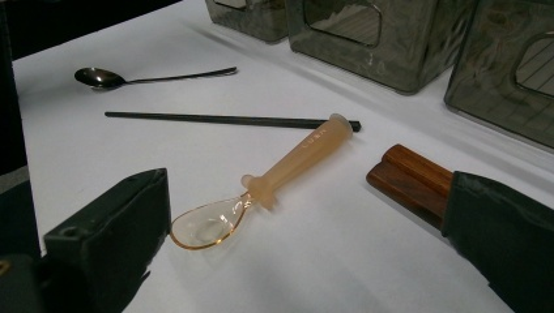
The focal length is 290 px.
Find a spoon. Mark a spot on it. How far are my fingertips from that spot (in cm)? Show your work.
Where the fingertips would meet: pixel (299, 172), depth ≈ 11.2 cm
Spoon: pixel (203, 227), depth ≈ 16.8 cm
Ahead = object depth − fingertip depth = 16.8 − 11.2 = 5.6 cm
Right of the fingertips ≈ -5.2 cm
Down from the fingertips ≈ 3.6 cm
Distance = √(ahead² + right² + down²) = √(5.6² + (-5.2)² + 3.6²) = 8.4 cm
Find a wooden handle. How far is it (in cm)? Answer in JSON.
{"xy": [407, 176], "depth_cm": 15.6}
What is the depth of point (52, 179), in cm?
22.4
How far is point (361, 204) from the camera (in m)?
0.160
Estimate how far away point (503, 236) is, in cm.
6.7
